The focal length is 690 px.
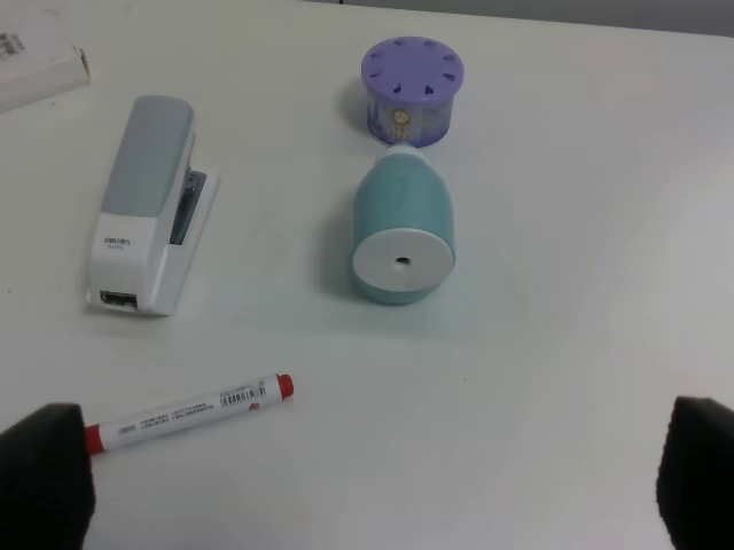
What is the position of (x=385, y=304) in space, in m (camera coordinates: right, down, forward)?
(0.014, 0.017, 0.457)

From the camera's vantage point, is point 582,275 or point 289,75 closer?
point 582,275

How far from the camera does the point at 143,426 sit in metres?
0.392

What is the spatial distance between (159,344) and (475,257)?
218mm

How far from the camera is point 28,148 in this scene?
537 millimetres

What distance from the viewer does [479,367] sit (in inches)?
16.89

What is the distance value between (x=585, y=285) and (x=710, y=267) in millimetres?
90

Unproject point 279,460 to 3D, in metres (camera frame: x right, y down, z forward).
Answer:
(-0.048, 0.102, 0.391)

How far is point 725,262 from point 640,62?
226mm

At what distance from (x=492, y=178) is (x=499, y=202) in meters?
0.025

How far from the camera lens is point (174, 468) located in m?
0.388

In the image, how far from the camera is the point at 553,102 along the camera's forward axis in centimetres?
58.3

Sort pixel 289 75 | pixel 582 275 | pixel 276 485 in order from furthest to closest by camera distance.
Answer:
pixel 289 75 > pixel 582 275 > pixel 276 485

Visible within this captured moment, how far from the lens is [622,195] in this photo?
51.9 cm

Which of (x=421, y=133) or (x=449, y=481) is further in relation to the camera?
(x=421, y=133)

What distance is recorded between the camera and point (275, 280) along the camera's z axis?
46.8 centimetres

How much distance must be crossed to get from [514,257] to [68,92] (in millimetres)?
387

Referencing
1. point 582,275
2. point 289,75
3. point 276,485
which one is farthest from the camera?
point 289,75

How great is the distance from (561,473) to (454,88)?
0.279 meters

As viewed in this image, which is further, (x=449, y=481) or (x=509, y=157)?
(x=509, y=157)

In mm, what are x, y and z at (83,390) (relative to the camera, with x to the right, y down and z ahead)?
(-167, 66, 415)

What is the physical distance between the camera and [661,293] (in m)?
0.464

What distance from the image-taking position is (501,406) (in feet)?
1.355
